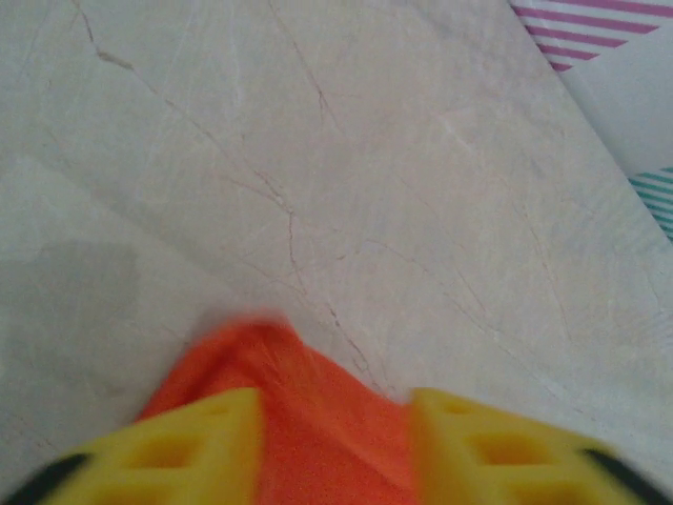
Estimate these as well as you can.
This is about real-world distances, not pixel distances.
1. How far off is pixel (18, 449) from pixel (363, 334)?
My estimate is 0.099 m.
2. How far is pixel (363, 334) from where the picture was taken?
It's roughly 0.145 m from the lens.
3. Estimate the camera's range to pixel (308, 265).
0.136 m, roughly.
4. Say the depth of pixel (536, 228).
Close to 0.203 m.
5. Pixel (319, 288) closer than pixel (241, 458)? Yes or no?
No
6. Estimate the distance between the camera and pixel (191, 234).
0.117 m from the camera.
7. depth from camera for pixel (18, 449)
Close to 0.094 m.
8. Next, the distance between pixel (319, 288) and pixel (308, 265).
Close to 0.009 m.
